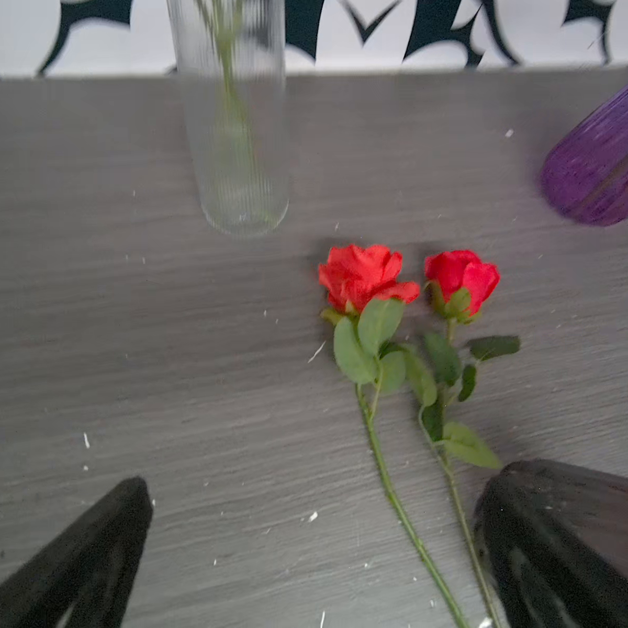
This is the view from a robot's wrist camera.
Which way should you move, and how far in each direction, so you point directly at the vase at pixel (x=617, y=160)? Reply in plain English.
The sideways and vertical offset from the gripper's axis to the vase at pixel (x=617, y=160) is 296 millimeters to the right and 49 millimeters up.
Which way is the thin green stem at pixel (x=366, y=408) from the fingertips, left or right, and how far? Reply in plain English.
Compared with the fingertips, the thin green stem at pixel (x=366, y=408) sits off to the side by 49 millimeters to the right.
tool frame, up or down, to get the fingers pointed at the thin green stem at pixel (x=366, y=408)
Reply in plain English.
To aim directly at the thin green stem at pixel (x=366, y=408), the end effector must shift, in its own frame, down.
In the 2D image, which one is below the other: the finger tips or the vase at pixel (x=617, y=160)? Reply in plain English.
In the 2D image, the finger tips are below the vase at pixel (x=617, y=160).
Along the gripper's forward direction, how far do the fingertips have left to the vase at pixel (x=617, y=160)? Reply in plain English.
In the gripper's forward direction, the gap from the tips to the vase at pixel (x=617, y=160) measures 289 millimeters.
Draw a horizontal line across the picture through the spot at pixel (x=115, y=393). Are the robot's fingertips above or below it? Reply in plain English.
In the picture, the robot's fingertips are below the spot at pixel (x=115, y=393).
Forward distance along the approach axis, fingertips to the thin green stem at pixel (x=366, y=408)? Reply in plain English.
In the pointing direction, the distance still to close between the jaws and the thin green stem at pixel (x=366, y=408) is 162 millimeters.
